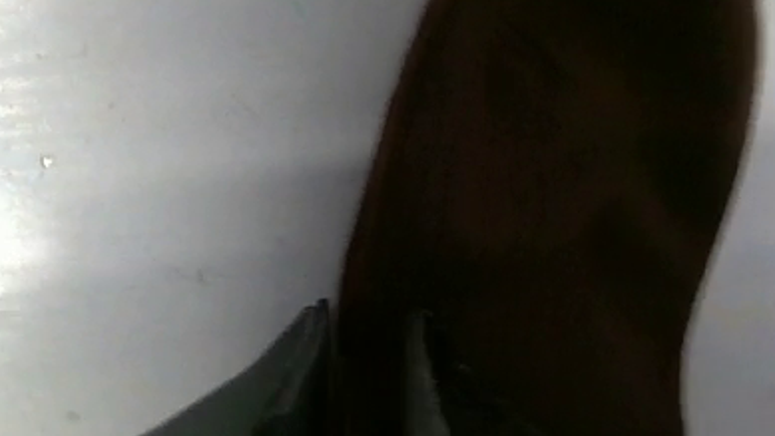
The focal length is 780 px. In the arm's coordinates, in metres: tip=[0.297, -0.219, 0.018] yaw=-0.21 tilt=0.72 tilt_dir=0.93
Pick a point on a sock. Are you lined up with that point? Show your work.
Sock: pixel (584, 148)
Going straight down, the gripper lands at: (361, 318)
Offset right in the picture: about 0.047 m
Offset up in the picture: about 0.032 m
Picture right, in the arm's axes = (cos(yaw), sin(yaw)) = (cos(-0.21), sin(-0.21)) = (0.978, -0.208)
Picture up, in the arm's axes = (-sin(yaw), cos(yaw)) = (0.208, 0.978)
Move = offset right * picture right + offset up * picture up = 0.047 * (0.978, -0.208) + 0.032 * (0.208, 0.978) = (0.053, 0.022) m
Goal = tip + move = (0.297, -0.219) + (0.053, 0.022) = (0.350, -0.197) m
Length of the move = sqrt(0.053^2 + 0.022^2) = 0.057 m
Lined up (within 0.02 m)? 0.057 >= 0.02, so no
